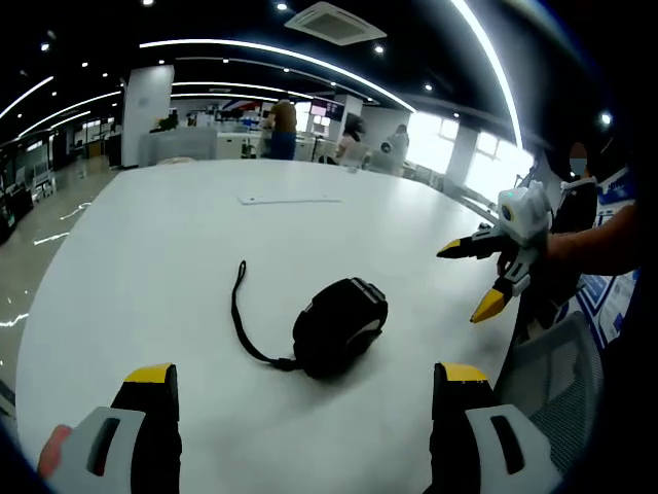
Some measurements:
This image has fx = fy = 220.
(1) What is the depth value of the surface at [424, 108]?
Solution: 4233 millimeters
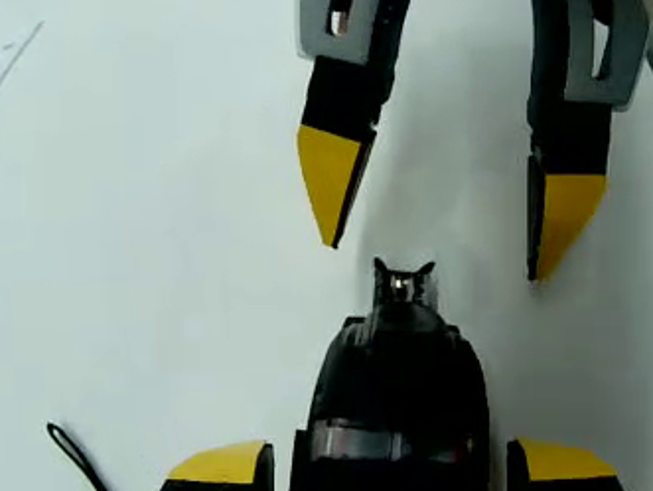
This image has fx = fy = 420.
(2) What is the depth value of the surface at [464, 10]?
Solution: 249 millimeters
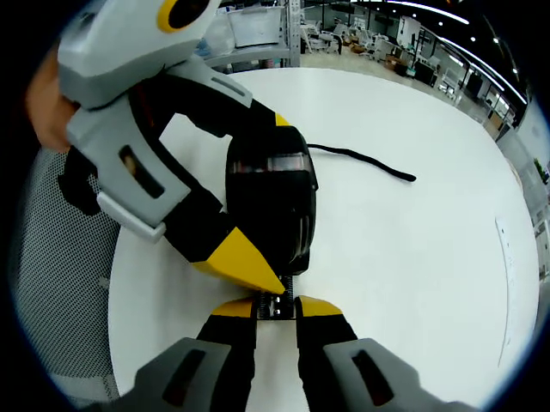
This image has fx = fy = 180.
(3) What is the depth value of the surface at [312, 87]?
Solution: 284 millimeters
